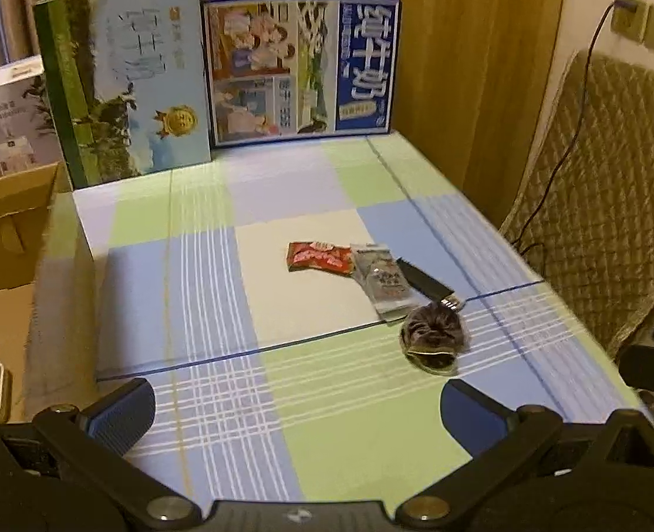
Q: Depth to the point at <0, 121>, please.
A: 16.6 in, roughly.
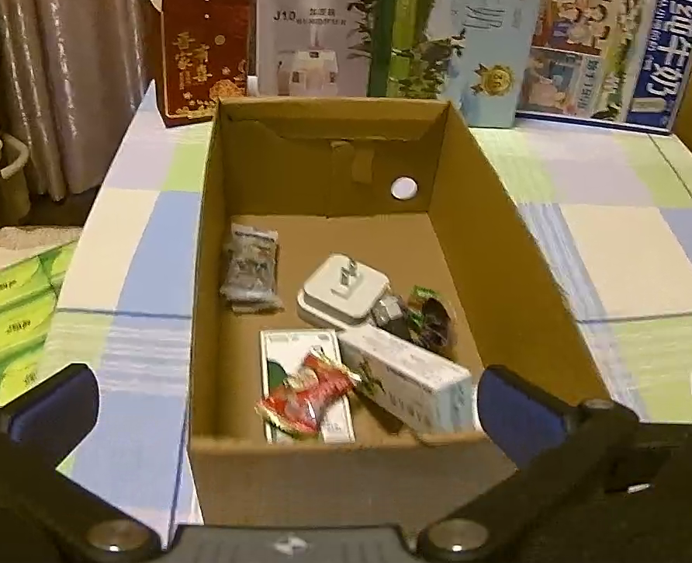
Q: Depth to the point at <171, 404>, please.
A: 15.8 in, roughly.
